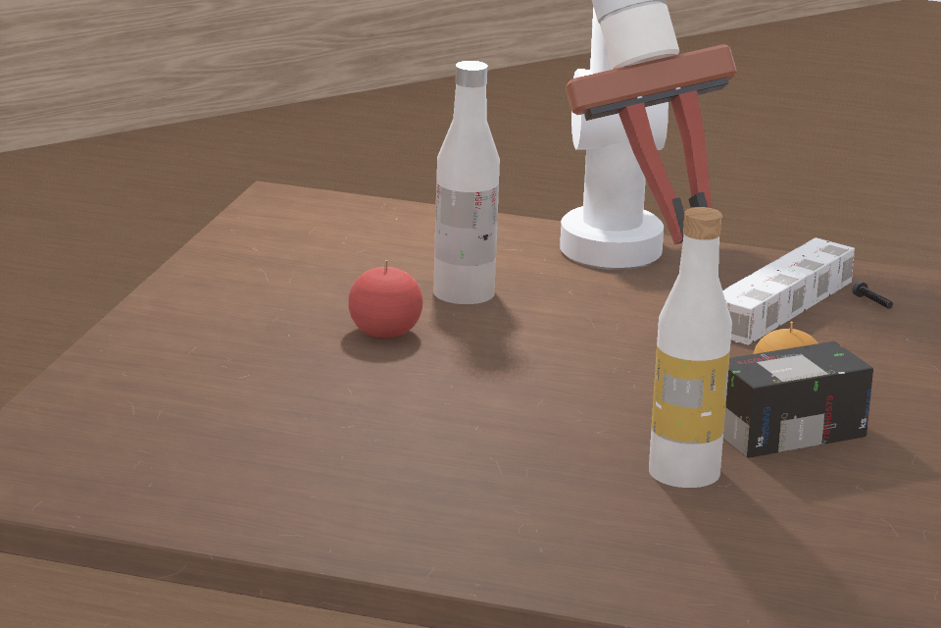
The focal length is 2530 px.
Q: Less than 4 m from the camera: is that where the box at [787, 287] is? Format: JSON
A: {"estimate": true}
Q: Depth estimate for the bolt at [864, 290], please. Answer in meters. A rough figure will do. Format: JSON
A: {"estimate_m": 2.5}
Q: Can you tell if pixel [309, 38] is closer to the camera than pixel [836, 376]? Format: JSON
A: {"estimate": false}
Q: Report the point-to-point distance between the bolt at [864, 290] and the bottle at [467, 196]. Answer in meters. A rough figure will do. Format: JSON
A: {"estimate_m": 0.4}
Q: Compute the depth of the bottle at [467, 196] in camera coordinates. Answer in meters. A rough figure will do. Format: JSON
A: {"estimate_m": 2.4}
